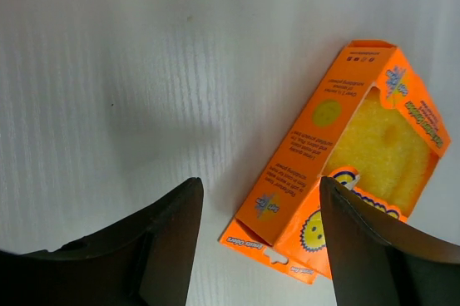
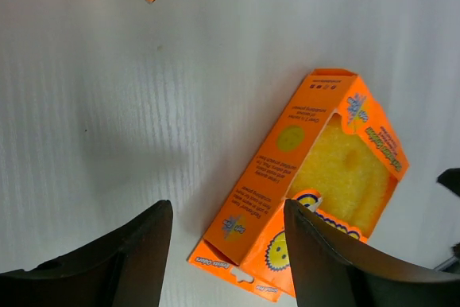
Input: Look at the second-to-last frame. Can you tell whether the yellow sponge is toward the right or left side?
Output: right
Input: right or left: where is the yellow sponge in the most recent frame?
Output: right
